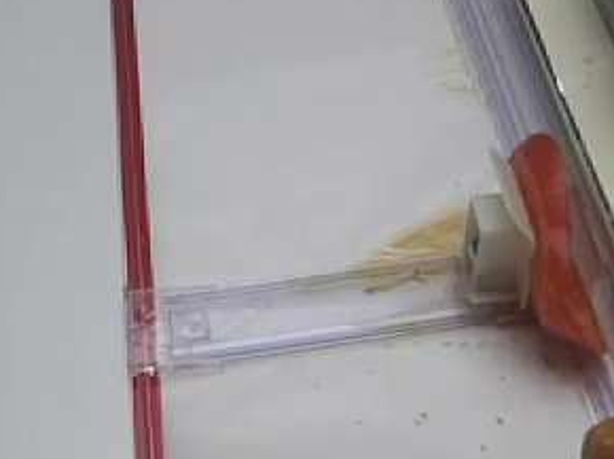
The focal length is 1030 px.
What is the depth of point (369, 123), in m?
0.464
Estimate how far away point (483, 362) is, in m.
0.390
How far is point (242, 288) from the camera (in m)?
0.418
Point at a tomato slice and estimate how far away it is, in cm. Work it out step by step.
Position in the image: (562, 305)
Edge pixels: (528, 138), (572, 341)
Span in pixels = √((572 - 528)² + (341 - 138)²) = 208 px
Real span ≈ 7.8 cm
Distance from the camera = focal length · real span / span in pixels = 1030 · 7.8 / 208 = 38.6 cm
